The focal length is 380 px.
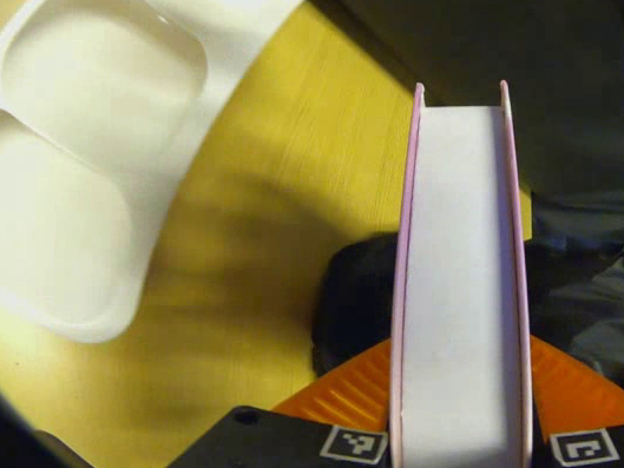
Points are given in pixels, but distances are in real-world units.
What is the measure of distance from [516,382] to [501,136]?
3.13 inches

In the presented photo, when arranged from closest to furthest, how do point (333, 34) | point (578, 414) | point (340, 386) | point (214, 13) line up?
point (578, 414)
point (340, 386)
point (214, 13)
point (333, 34)

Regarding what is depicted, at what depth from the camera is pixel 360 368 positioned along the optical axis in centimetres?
11.7

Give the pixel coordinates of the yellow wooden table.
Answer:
[269,211]

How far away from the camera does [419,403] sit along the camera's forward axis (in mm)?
83

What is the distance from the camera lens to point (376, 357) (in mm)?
123

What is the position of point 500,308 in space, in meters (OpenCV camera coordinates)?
(0.044, 0.022, 0.083)

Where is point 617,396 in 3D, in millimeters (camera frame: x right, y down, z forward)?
(74, 57, 70)

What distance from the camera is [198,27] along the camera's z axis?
148mm

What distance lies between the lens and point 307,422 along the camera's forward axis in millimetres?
83

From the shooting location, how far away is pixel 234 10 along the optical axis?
0.16 meters

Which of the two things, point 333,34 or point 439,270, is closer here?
point 439,270

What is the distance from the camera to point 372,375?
4.40 inches

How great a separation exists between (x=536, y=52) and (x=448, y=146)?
0.32 metres

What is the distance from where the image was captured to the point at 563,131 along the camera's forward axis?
1.401ft

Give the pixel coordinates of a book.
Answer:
(459, 305)

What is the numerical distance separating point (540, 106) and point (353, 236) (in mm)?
305

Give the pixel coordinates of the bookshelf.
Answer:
[104,93]

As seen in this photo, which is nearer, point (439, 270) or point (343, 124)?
point (439, 270)

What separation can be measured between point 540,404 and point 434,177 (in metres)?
0.08
